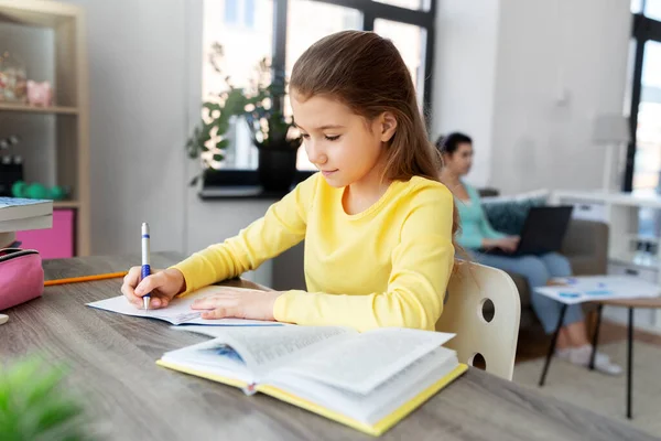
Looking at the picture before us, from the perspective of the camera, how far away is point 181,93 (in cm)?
281

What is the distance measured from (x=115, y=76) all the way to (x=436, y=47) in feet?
7.41

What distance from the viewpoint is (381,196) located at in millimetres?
1074

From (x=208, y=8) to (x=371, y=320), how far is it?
2.54m

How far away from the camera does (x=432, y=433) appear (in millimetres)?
522

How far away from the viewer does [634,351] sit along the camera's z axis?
2936mm

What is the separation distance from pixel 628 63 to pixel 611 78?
0.32 metres

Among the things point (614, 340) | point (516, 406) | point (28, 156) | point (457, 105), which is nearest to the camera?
point (516, 406)

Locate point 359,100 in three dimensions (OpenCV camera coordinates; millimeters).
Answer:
(48, -196, 966)

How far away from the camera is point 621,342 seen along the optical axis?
3086mm

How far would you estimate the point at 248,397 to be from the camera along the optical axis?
585mm

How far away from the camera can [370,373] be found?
0.57 metres

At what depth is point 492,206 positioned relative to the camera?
321cm

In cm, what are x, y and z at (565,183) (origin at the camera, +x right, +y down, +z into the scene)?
(170, -27, 425)

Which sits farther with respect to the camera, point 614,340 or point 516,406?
point 614,340

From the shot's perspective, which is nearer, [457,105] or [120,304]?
[120,304]

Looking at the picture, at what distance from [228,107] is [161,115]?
33cm

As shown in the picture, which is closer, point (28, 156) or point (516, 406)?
point (516, 406)

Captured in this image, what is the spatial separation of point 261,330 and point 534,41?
3.70 meters

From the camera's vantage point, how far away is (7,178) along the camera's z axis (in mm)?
2258

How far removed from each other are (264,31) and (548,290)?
1.99 metres

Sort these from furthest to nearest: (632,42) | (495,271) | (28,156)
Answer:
(632,42), (28,156), (495,271)

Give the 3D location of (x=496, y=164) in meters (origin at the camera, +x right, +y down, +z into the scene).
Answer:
(1.07, -0.36, 3.81)
